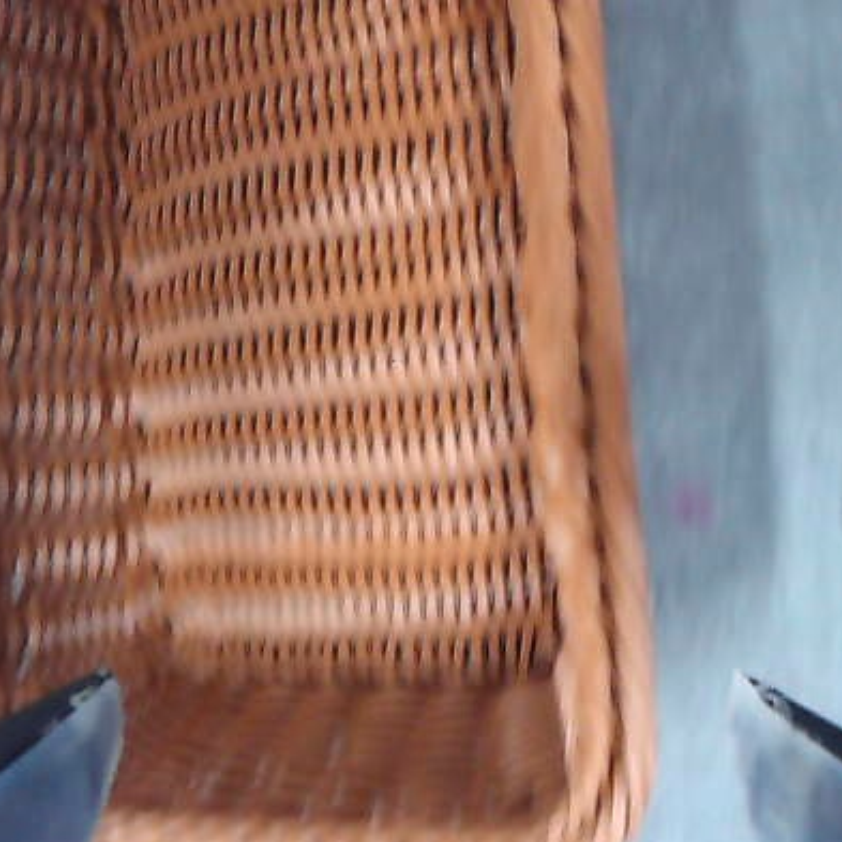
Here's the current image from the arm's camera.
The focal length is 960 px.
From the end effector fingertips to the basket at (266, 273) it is 18.5 cm.
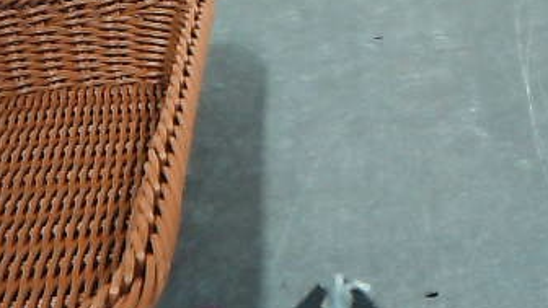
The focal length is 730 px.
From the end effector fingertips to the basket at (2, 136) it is 32.7 cm.
